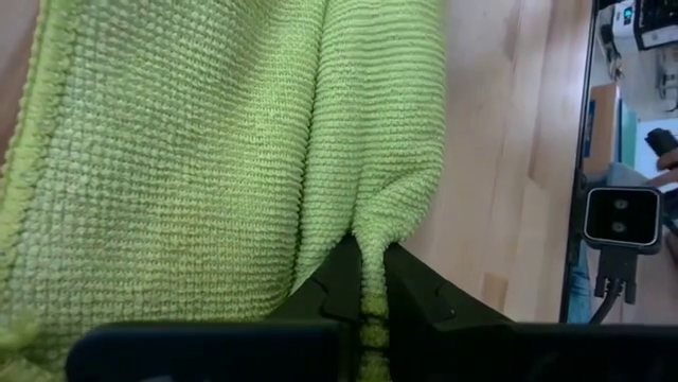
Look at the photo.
### The lime-green microfiber towel at [227, 141] closer than 3 cm to the fingertips? Return a boolean.
False

